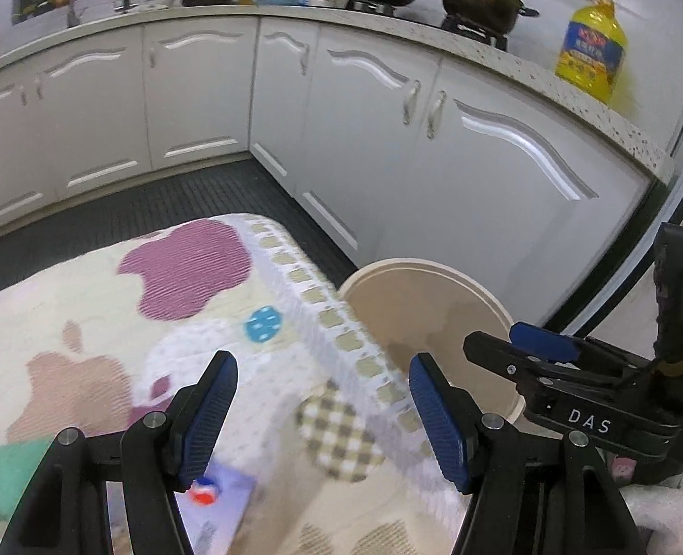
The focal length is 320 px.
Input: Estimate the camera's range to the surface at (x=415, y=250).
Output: about 76.1 cm
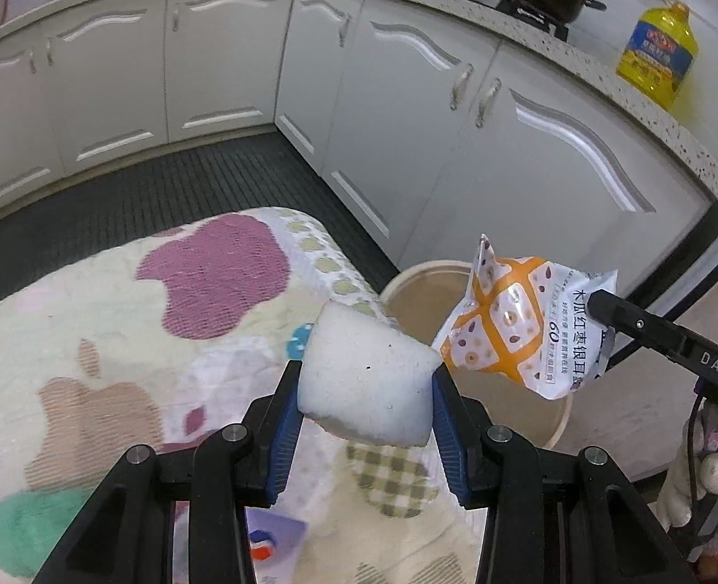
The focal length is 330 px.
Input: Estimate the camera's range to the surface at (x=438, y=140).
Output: about 65.2 cm
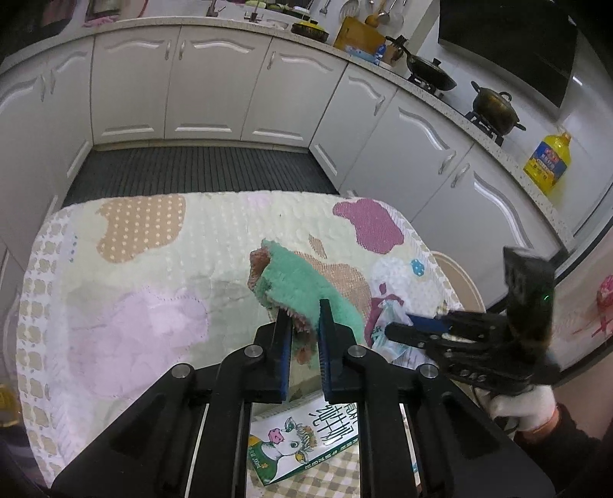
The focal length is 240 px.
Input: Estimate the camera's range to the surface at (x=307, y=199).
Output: about 34.2 cm
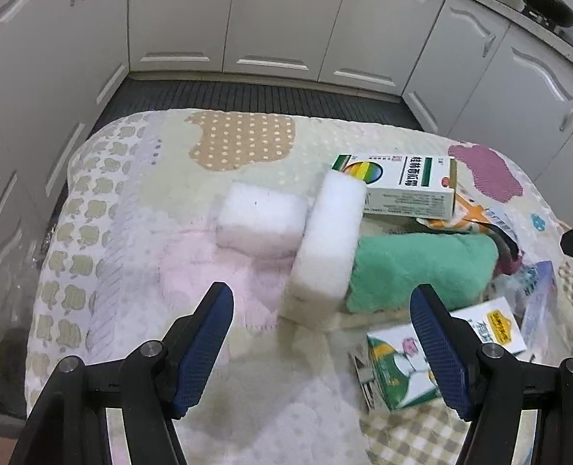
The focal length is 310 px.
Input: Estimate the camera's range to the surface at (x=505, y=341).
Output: about 16.1 cm
